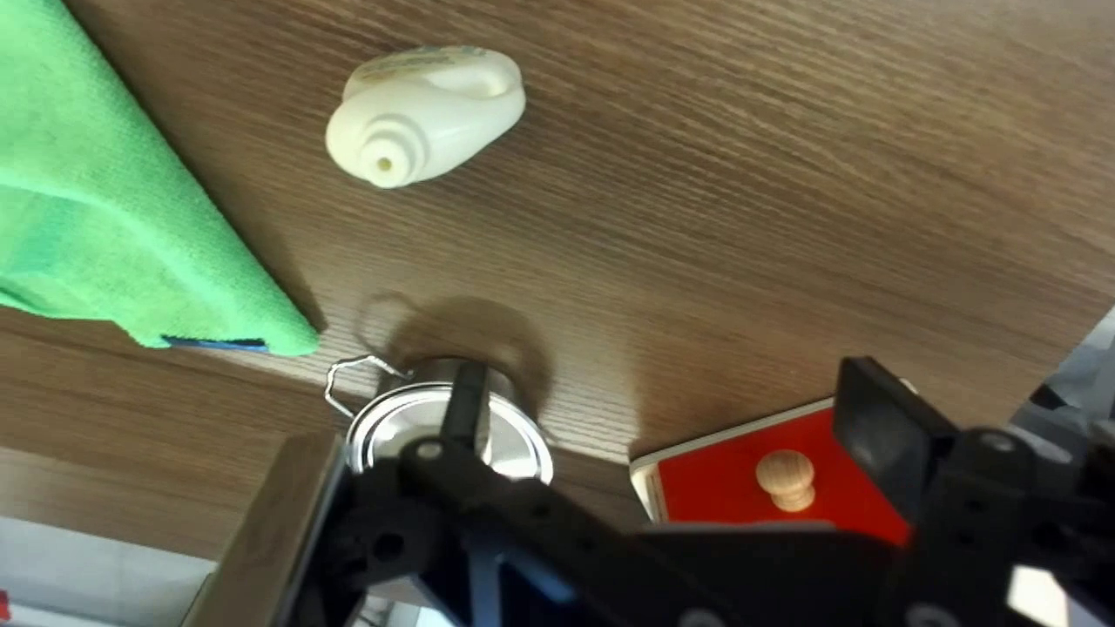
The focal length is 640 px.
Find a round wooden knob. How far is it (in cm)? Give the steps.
Position in the image: (784, 471)
Edge pixels: (784, 450), (786, 510)
Apparent span = √((786 - 784)² + (510 - 450)²) = 60 px
Actual span ≈ 2.6 cm
Depth = focal length · actual span / apparent span = 640 · 2.6 / 60 = 27.7 cm
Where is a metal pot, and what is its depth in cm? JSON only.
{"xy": [401, 416], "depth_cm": 29.7}
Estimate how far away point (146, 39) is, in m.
0.25
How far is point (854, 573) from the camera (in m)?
0.09
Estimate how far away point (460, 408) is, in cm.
12.9
